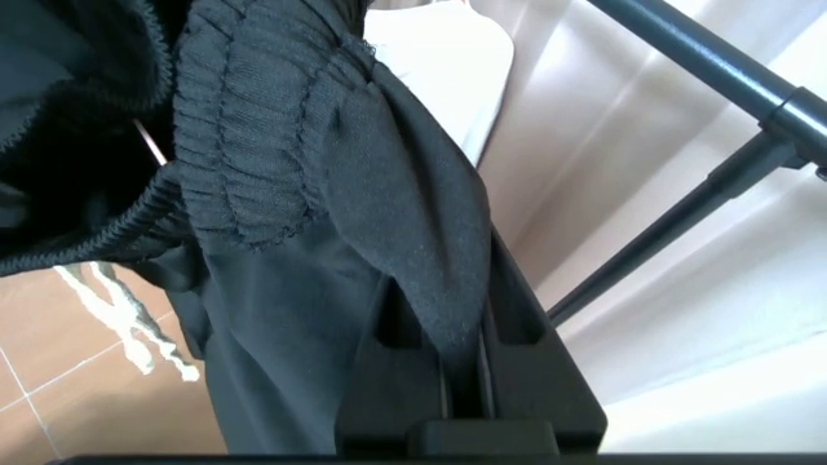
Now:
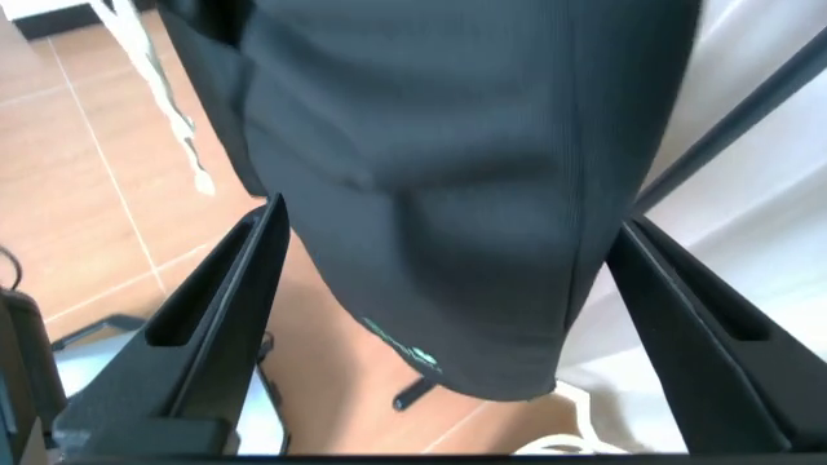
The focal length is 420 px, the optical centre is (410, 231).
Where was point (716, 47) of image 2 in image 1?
[583, 171]
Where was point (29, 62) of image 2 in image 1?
out of view
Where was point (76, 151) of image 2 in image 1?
out of view
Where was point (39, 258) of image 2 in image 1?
out of view
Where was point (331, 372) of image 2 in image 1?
out of view
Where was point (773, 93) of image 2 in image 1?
[627, 266]
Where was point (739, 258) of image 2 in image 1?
[625, 343]
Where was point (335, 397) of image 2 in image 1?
out of view
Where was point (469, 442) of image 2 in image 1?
out of view
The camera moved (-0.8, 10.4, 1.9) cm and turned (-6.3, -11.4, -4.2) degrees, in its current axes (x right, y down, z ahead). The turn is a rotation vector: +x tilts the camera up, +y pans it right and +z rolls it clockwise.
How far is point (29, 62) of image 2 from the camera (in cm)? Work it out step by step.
Same point in image 1: out of view, so can't triangulate
Depth ≈ 140.5 cm
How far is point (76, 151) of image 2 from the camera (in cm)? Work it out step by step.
Same point in image 1: out of view, so can't triangulate
Depth ≈ 128.4 cm
